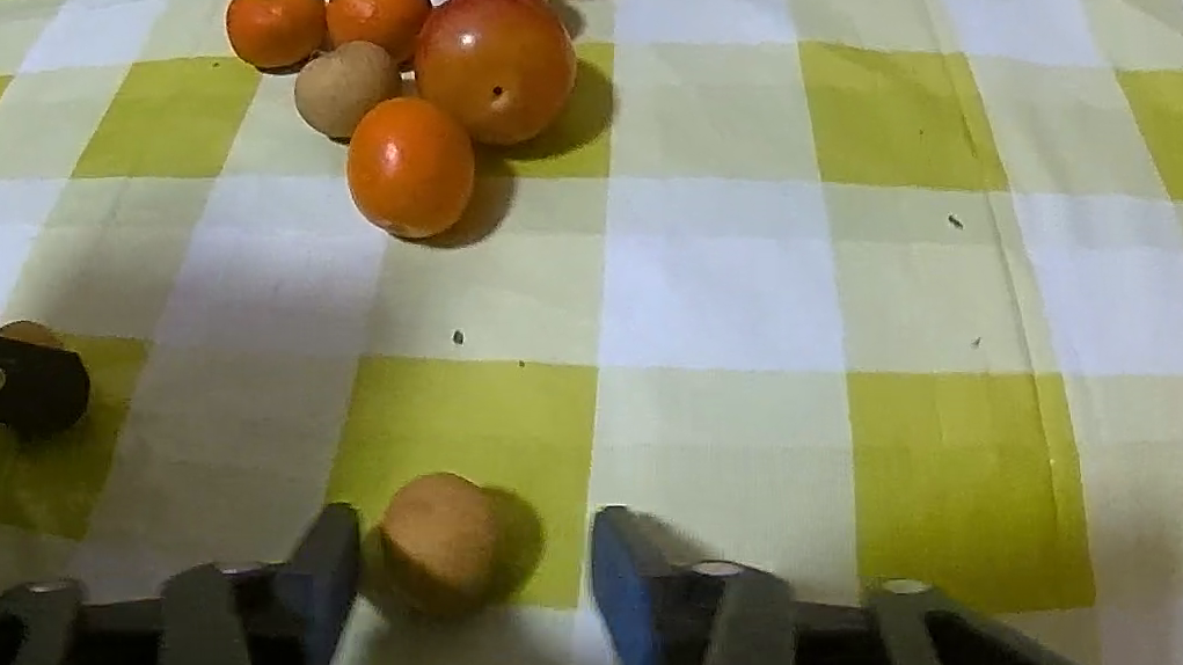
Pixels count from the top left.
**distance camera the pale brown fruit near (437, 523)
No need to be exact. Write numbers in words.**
six inches

